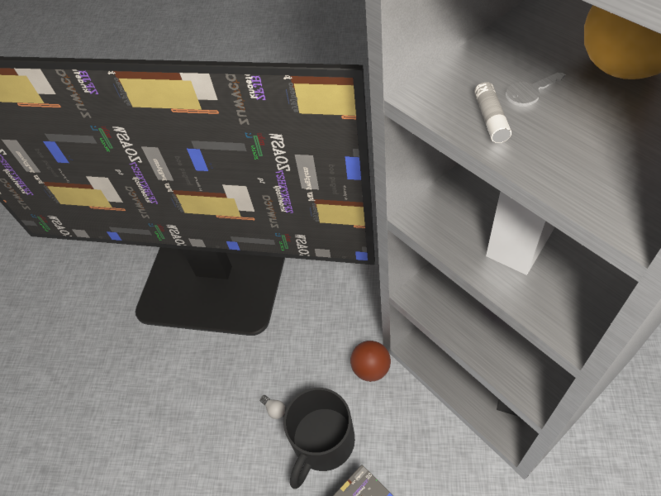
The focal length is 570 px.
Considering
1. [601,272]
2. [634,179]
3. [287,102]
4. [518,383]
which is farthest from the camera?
[518,383]

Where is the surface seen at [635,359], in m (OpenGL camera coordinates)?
(0.425, -0.155, -0.799)

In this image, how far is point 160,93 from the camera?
59.9 centimetres

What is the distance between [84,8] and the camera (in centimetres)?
145.1

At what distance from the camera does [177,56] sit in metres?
1.299

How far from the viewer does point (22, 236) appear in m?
1.038

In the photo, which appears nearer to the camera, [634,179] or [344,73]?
[634,179]

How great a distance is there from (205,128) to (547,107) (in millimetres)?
364

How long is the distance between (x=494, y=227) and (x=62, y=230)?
0.658 metres

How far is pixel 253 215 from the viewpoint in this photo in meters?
0.753

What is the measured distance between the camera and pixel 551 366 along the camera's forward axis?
630 mm

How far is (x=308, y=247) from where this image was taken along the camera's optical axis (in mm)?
795

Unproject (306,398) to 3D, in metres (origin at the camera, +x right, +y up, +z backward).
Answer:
(-0.031, -0.196, -0.752)

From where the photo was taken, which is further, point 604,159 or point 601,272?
point 601,272

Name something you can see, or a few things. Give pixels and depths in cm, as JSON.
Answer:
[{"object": "monitor", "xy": [192, 173], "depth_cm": 70.0}, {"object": "ball", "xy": [370, 360], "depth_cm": 77.7}, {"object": "mug", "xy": [318, 432], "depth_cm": 77.9}, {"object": "bulb", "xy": [273, 407], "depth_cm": 78.4}]

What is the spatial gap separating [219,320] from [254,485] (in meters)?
0.252

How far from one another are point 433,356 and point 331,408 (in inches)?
6.32

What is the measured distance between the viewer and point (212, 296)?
913mm
